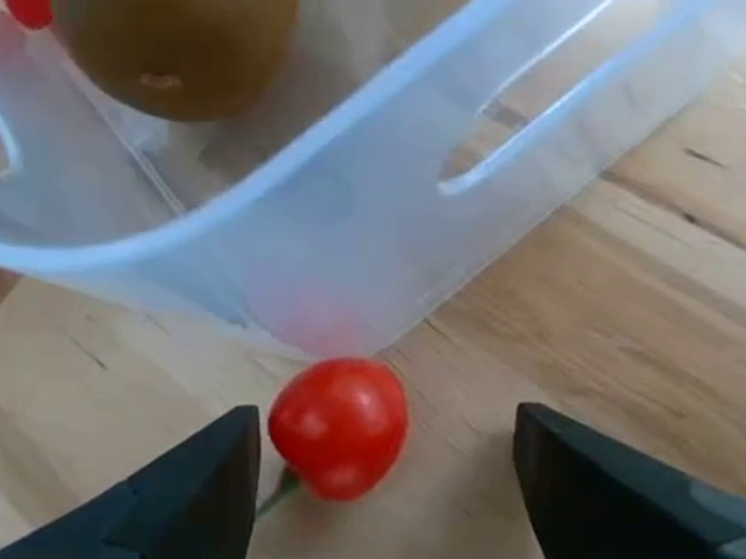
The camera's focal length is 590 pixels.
1. To avoid the smooth brown egg-shaped kiwi, does the gripper need to move down or up in the image?
down
2. how far and which way, in camera directions (left/right, up/down, forward/back), is the red fruit near <338, 418> from the smooth brown egg-shaped kiwi near <180, 57>?
28 mm to the right, 63 mm down, 7 mm back
